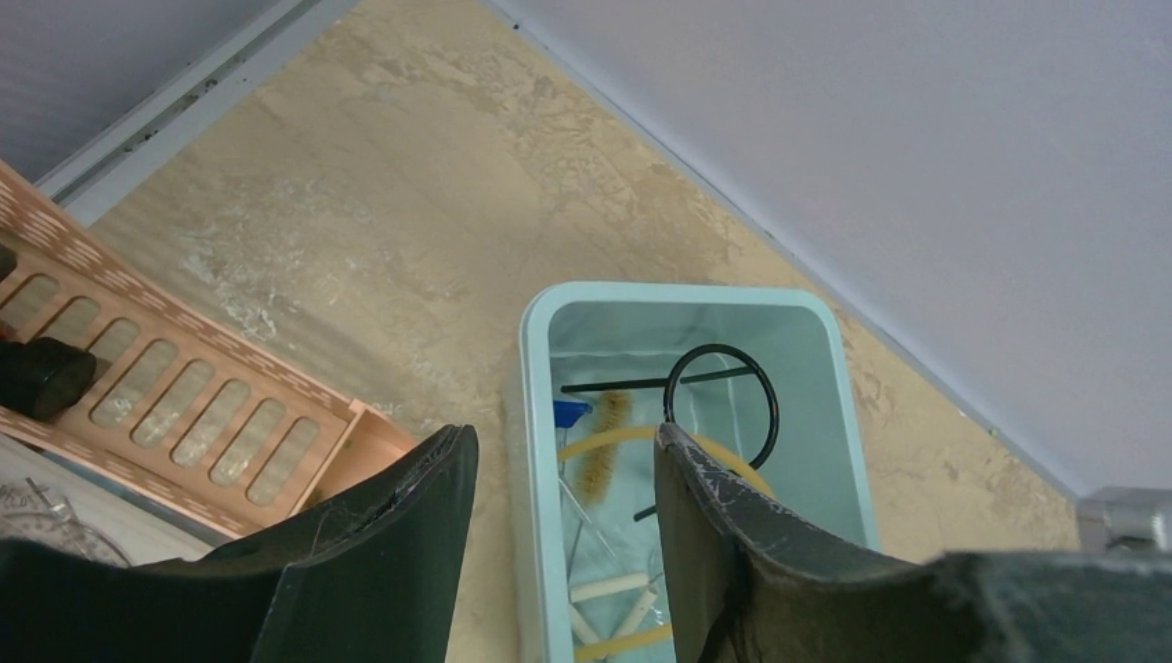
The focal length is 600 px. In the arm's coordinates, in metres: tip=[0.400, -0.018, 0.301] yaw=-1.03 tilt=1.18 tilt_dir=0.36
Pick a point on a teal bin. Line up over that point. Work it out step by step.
Teal bin: pixel (604, 330)
Where the gripper would land: (412, 492)
Offset right in the image ≈ 0.097 m
Offset up in the image ≈ 0.098 m
Image right, in the arm's axes = (cos(yaw), sin(yaw)) = (cos(-1.03), sin(-1.03)) = (0.515, -0.857)
Image up, in the arm's axes = (-sin(yaw), cos(yaw)) = (0.857, 0.515)
Move = offset right × image right + offset up × image up = 0.097 × (0.515, -0.857) + 0.098 × (0.857, 0.515) = (0.134, -0.033) m
New position = tip + move = (0.400, -0.018) + (0.134, -0.033) = (0.534, -0.051) m
Distance to move = √(0.134² + (-0.033)²) = 0.138 m
Lined up already (within 0.02 m)? 0.138 ≥ 0.02, so no
